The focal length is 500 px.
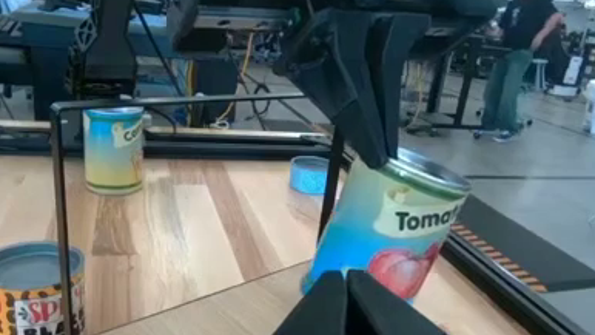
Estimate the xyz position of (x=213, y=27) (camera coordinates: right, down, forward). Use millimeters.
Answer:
(-42, -70, 257)

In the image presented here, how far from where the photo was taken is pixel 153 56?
121.8 cm

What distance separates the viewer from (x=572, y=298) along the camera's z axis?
230.5 centimetres

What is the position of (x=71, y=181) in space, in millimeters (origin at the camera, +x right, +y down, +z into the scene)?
(-277, 18, 610)

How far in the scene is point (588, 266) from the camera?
2.639 meters

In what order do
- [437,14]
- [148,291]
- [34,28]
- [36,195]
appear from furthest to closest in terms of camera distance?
[34,28] → [36,195] → [148,291] → [437,14]

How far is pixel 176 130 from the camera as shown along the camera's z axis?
31.91 inches

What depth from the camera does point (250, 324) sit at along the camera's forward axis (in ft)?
0.969

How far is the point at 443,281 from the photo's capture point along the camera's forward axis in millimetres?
474

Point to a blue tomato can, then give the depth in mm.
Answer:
(390, 229), 258 mm

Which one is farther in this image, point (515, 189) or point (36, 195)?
point (515, 189)

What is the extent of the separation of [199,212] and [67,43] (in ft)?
2.246

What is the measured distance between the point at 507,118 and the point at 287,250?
4718mm

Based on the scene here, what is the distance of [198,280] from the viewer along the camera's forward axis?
429 mm

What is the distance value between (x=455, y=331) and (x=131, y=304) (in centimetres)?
26.0

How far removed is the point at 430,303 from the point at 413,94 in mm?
5034

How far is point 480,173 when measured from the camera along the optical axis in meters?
3.820

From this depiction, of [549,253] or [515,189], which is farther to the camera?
[515,189]
